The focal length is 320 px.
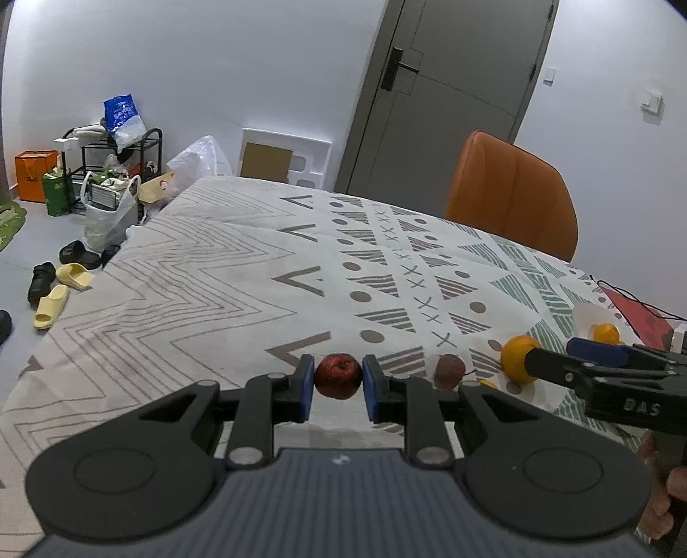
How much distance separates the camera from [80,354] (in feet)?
0.494

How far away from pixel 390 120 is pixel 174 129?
1.135 m

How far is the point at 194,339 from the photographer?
0.623ft

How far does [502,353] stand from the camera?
24.2cm

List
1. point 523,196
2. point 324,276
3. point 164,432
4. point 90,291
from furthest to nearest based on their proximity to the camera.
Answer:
point 523,196 → point 324,276 → point 90,291 → point 164,432

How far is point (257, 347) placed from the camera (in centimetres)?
20.0

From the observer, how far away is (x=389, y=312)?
26.2 centimetres

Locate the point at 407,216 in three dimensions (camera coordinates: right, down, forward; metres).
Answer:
(0.097, -0.102, 0.448)

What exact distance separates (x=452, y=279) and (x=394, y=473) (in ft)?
0.956

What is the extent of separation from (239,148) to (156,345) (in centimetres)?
155.5

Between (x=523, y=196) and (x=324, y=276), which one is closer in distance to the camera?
(x=324, y=276)

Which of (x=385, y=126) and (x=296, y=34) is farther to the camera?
(x=385, y=126)

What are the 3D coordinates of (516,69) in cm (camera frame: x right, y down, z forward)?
(93.6, -115.6, 121.0)

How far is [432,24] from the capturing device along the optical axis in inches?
43.47

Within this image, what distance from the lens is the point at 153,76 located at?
1.173 meters

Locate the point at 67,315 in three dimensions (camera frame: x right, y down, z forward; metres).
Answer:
(-0.200, 0.021, 0.169)

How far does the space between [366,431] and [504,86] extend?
1.805 metres

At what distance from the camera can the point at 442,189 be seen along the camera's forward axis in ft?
5.404

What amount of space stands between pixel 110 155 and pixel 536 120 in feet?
7.351

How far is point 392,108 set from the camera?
1.390 metres

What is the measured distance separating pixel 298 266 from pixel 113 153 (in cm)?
169.3

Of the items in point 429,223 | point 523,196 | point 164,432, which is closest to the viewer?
point 164,432

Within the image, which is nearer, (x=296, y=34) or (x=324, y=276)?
(x=324, y=276)
